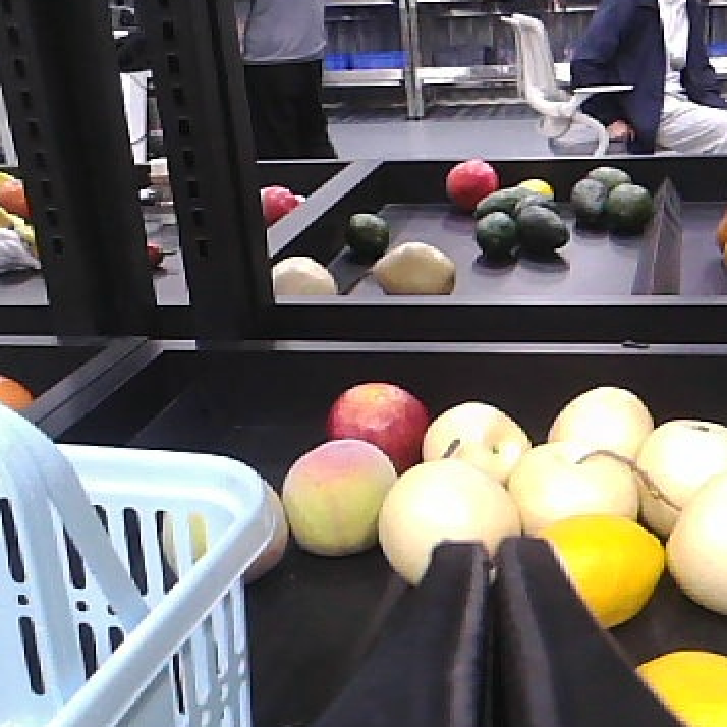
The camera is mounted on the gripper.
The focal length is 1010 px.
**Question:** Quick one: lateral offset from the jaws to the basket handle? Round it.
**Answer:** 13cm left

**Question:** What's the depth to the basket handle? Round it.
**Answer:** roughly 30cm

